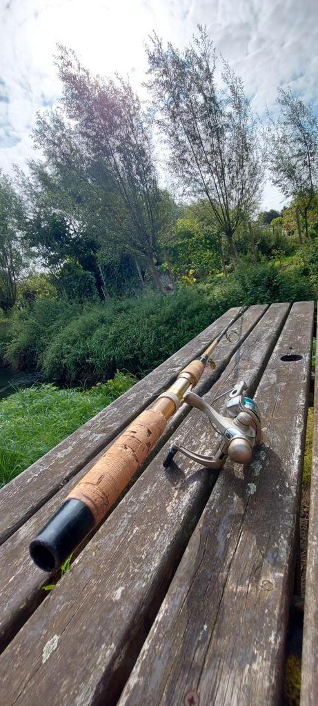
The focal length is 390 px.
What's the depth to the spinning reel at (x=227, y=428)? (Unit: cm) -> Around 37 cm.
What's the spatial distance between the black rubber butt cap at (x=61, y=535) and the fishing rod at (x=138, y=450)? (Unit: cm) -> Around 10 cm.
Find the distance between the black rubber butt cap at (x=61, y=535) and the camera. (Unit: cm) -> Around 24 cm.
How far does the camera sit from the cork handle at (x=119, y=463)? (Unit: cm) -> Around 30 cm.
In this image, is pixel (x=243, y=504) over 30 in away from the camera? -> No.
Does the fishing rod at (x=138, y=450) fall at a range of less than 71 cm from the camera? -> Yes.
